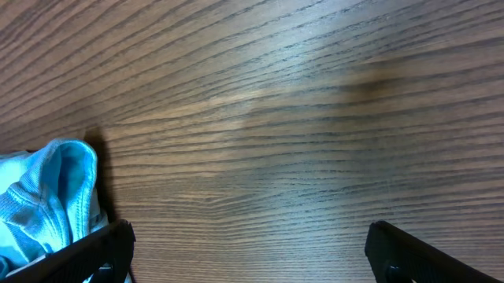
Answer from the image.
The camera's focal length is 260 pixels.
Q1. Tell me which way, left or right, the TCP should go for the blue cloth at <51, 213>. Tell me briefly.
A1. Left, that's it.

Q2. What's the approach-axis offset to the blue cloth at <51, 213> from the fingertips? Tell me briefly.
A2. 0.075 meters ahead.

